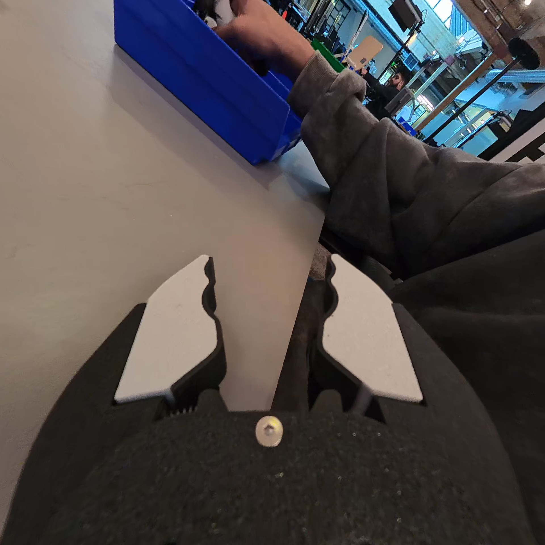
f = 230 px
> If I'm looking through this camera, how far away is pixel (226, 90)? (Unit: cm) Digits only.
31.5
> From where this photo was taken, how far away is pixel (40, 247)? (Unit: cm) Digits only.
15.2
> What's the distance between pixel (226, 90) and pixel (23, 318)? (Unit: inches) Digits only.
13.5
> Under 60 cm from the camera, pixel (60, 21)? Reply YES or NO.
YES
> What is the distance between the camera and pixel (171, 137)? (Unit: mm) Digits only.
293
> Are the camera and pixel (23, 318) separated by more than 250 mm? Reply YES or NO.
NO
